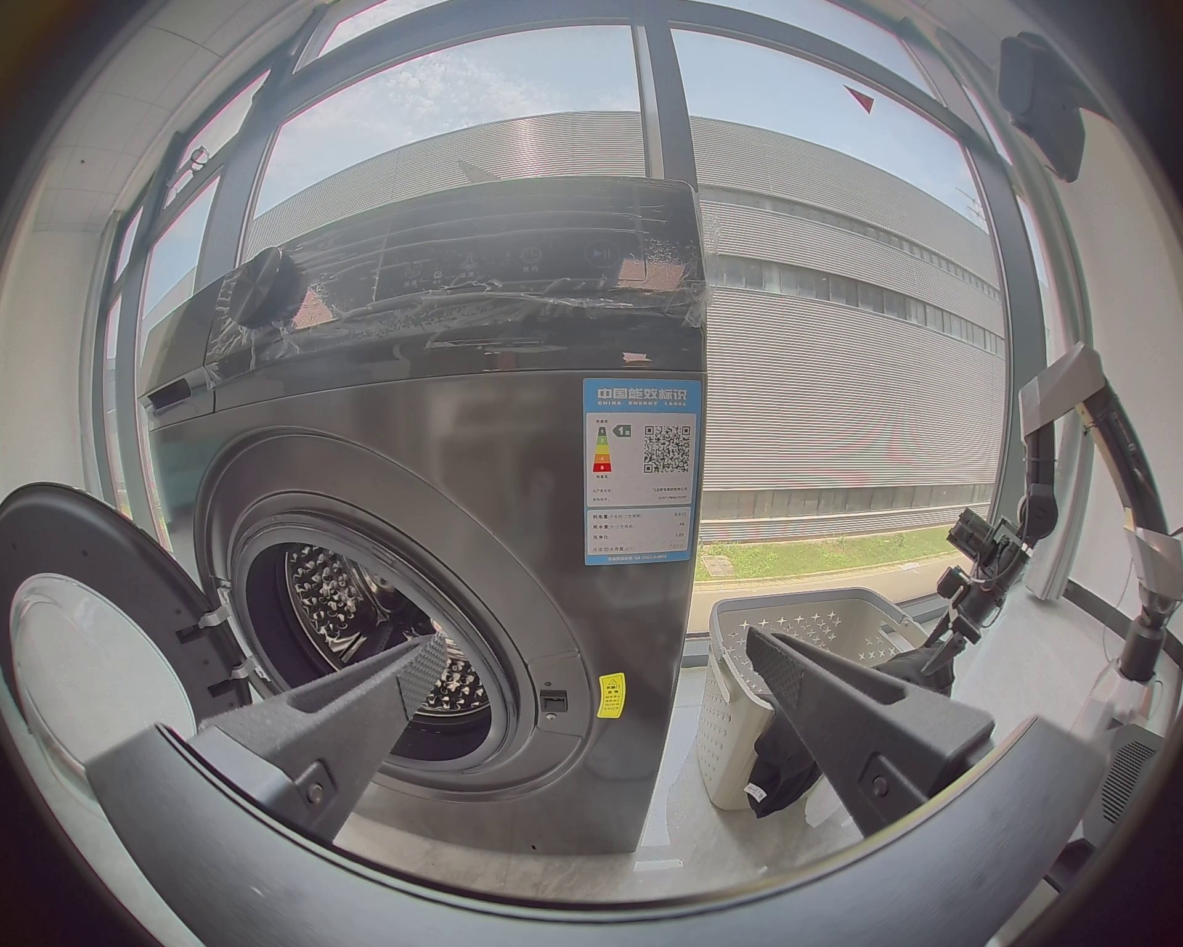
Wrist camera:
Could you tell me whether the blue-and-white energy label seen at 640,467 would fit into a gap 5.3 inches wide? (yes/no)
yes

What distance is the blue-and-white energy label seen at 640,467 from the camera at?
7.0 inches

Next: overall length of the blue-and-white energy label seen at 640,467.
4.3 inches

If I'm looking through this camera, how far away is the small yellow sticker seen at 610,693?
8.6 inches

Camera-to-washing machine seen at 493,433 range?
6.8 inches

